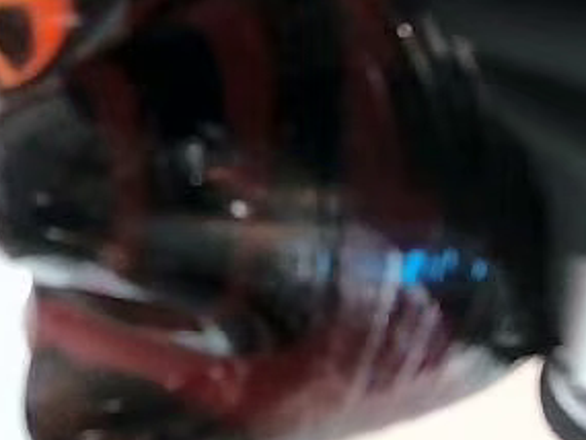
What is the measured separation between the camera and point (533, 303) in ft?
0.277

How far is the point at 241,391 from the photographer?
0.078m

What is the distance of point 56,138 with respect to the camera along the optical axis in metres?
0.074

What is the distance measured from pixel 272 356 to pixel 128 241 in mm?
23

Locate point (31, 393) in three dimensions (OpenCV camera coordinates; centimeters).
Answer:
(-3.4, 2.3, 8.1)

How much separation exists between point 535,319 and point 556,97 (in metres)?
0.033

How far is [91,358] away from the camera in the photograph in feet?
0.255

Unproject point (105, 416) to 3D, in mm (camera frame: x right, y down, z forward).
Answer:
(-24, 25, 78)

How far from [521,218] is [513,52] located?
25 millimetres

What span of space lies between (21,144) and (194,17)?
2.5 centimetres

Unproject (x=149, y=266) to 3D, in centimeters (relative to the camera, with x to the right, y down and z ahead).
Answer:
(-1.7, 0.5, 7.4)

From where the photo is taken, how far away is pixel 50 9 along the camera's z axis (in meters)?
0.078

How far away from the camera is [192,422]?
78 mm

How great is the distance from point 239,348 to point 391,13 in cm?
4.3

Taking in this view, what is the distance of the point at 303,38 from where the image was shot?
0.249 feet

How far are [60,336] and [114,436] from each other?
0.014 meters

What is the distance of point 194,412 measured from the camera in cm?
7.7

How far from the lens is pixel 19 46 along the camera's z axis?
0.079 m
